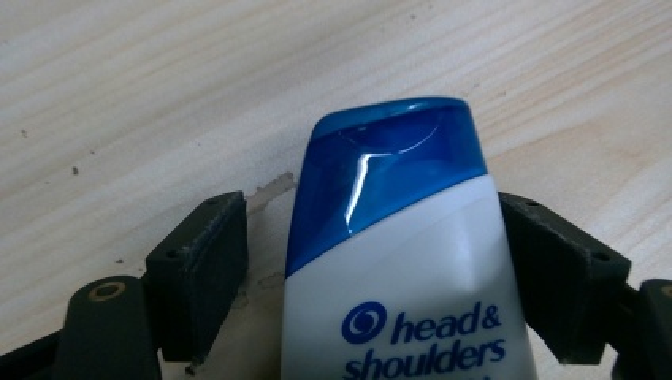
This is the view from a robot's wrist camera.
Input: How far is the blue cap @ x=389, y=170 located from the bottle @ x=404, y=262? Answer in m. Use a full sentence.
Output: In the real scene, the blue cap @ x=389, y=170 and the bottle @ x=404, y=262 are separated by 0.020m, point to point.
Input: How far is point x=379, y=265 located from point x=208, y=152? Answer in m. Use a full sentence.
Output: In the real scene, point x=379, y=265 and point x=208, y=152 are separated by 0.070m, point to point.
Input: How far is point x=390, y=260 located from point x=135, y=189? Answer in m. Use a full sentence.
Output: In the real scene, point x=390, y=260 and point x=135, y=189 are separated by 0.087m, point to point.
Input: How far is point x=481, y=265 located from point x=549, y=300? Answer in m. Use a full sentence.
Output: In the real scene, point x=481, y=265 and point x=549, y=300 are separated by 0.016m, point to point.
